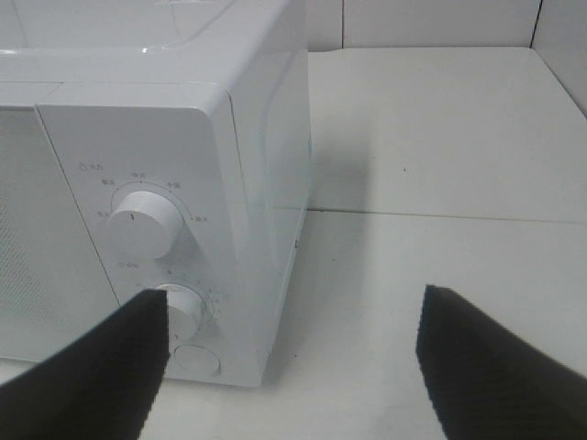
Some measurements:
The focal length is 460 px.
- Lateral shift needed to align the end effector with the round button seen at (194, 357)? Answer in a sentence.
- Relative to the jaws, the side-to-side position of the round button seen at (194, 357) is 70 mm to the left.
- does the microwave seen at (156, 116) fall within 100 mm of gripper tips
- No.
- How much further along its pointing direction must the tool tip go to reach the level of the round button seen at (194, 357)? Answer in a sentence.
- The remaining forward travel before the fingers are even with the round button seen at (194, 357) is 179 mm.
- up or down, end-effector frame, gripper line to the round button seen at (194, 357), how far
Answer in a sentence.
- Seen from the wrist camera, the round button seen at (194, 357) sits off the gripper axis vertically, at 158 mm down.
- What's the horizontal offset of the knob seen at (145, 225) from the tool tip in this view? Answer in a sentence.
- The horizontal offset in the image from the tool tip to the knob seen at (145, 225) is 77 mm to the left.
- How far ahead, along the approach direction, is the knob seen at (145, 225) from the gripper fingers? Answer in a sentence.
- Moving straight along its axis, the tool tip reaches the level of the knob seen at (145, 225) after 127 mm.
